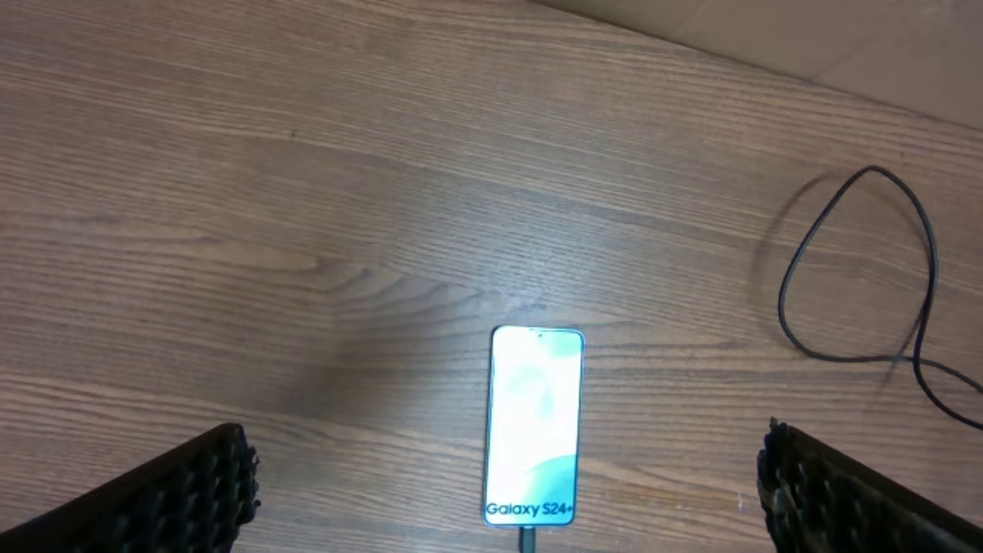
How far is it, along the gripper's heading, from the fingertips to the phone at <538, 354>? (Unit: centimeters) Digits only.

26.5

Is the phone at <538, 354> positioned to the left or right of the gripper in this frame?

right

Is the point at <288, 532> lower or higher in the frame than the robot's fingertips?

lower

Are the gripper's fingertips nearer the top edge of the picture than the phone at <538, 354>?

no

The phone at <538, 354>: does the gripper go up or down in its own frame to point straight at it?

down

